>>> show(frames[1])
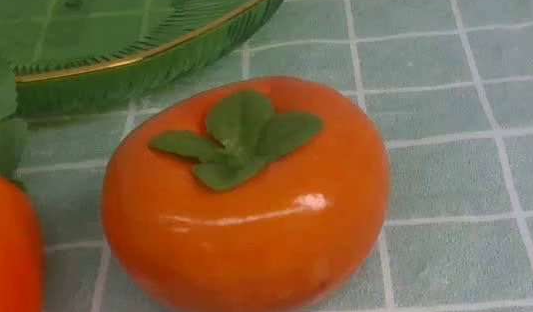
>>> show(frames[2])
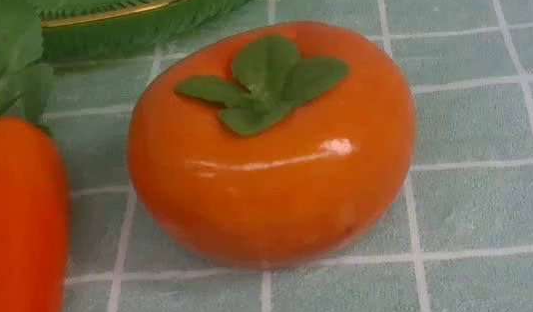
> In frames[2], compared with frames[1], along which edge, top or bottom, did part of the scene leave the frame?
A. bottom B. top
B. top
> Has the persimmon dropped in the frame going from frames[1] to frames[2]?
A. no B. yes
A. no
